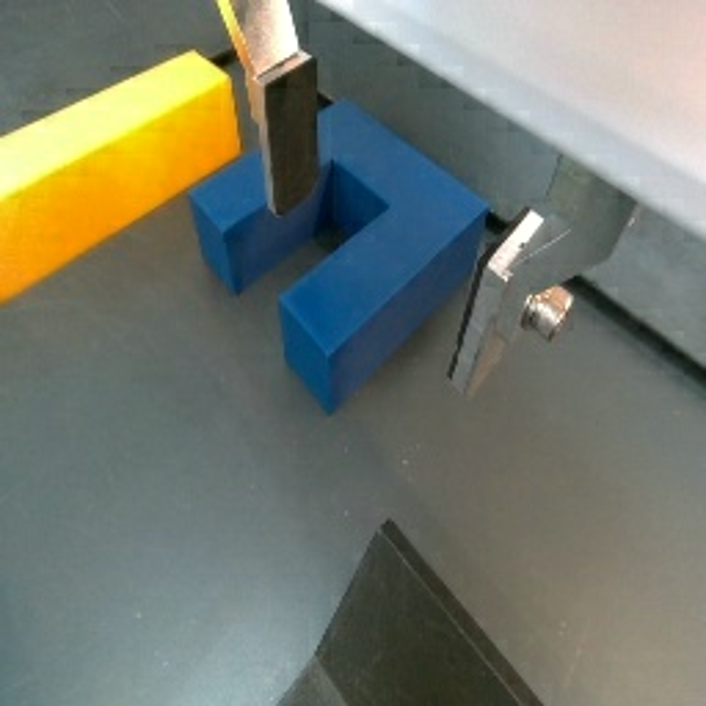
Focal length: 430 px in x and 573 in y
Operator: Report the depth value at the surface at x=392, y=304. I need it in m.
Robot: about 0.174 m
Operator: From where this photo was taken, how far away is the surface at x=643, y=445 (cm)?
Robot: about 17.4 cm
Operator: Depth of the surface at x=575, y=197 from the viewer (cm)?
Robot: about 9.2 cm
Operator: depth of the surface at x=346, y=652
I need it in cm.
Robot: about 12.4 cm
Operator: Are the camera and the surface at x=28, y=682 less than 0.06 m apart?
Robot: no
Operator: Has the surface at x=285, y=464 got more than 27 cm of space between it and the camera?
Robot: no
